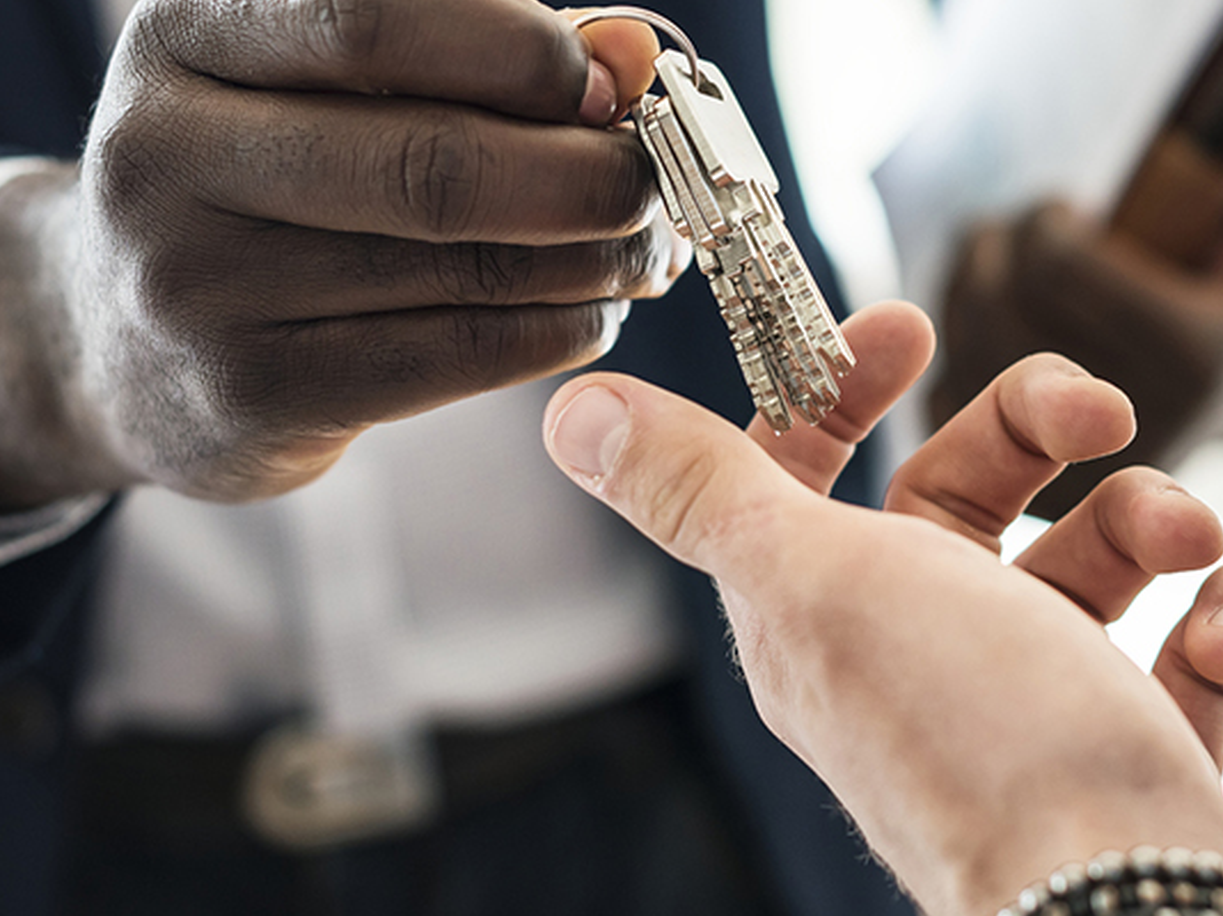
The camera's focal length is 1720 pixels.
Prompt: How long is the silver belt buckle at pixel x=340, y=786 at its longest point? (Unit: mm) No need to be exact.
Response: 54 mm.

